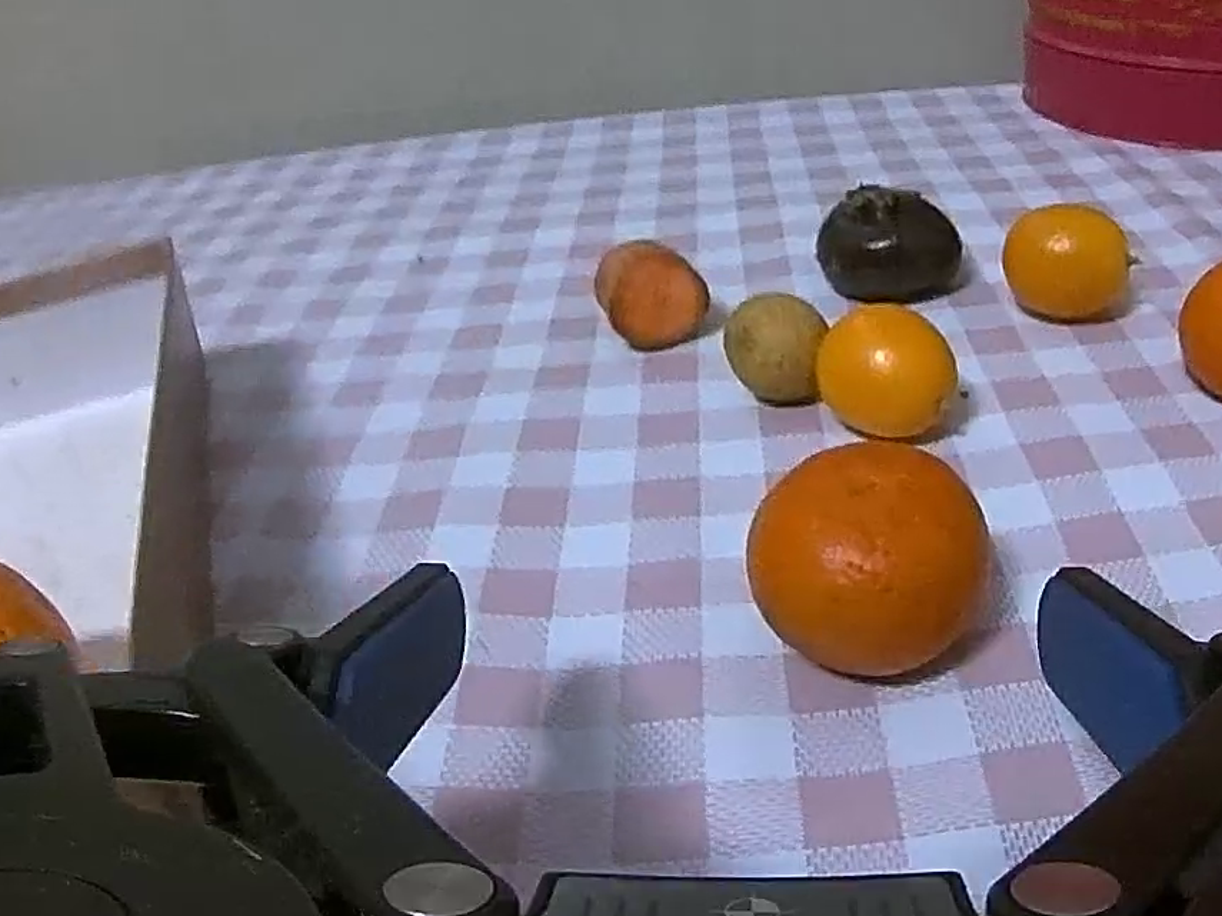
Which way should the large orange at (868, 552) slide to get closer to the centre of the photo, right or left?
Left
If this photo were printed and then turned round through a half circle, which side would the shallow white box at (26, 423) be on, right or left?
Right
